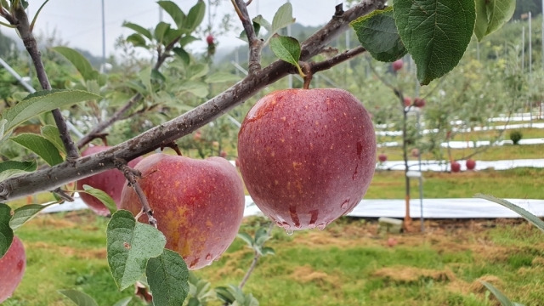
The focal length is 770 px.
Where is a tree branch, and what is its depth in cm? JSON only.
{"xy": [42, 76], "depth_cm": 59.8}
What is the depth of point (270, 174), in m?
0.489
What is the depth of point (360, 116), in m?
0.503
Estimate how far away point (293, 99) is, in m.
0.493
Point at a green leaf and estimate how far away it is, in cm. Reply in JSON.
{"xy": [131, 247], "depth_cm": 44.3}
